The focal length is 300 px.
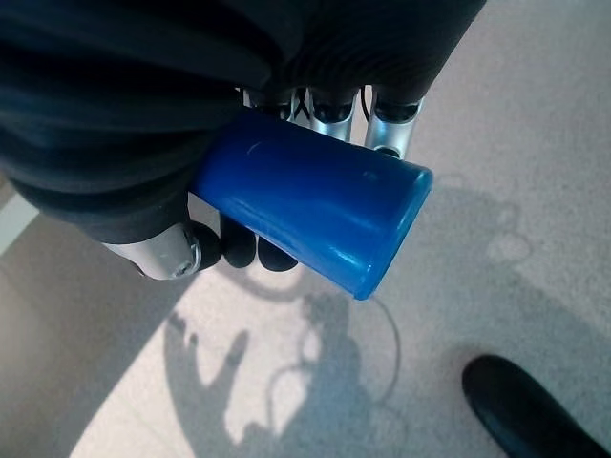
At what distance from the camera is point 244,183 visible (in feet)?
0.266

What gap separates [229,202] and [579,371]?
44.9cm

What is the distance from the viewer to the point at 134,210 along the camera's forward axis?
63 millimetres

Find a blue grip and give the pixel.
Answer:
(315, 216)

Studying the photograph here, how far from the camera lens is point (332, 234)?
0.241ft

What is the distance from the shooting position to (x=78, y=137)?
0.046 meters

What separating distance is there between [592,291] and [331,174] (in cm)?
44.4

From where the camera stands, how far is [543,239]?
0.365 meters

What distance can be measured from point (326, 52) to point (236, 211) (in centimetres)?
4.4

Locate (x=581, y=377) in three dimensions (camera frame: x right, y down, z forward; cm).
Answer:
(32.4, 15.0, 33.1)

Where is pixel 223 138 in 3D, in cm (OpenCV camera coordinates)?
(-1.9, -3.0, 8.6)

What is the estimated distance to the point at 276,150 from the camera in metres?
0.081

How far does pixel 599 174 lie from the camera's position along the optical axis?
0.374 m

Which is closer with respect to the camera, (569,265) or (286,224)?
(286,224)

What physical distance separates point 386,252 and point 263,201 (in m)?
0.033

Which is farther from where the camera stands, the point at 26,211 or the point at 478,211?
the point at 478,211

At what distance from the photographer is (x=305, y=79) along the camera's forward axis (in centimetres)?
7.3
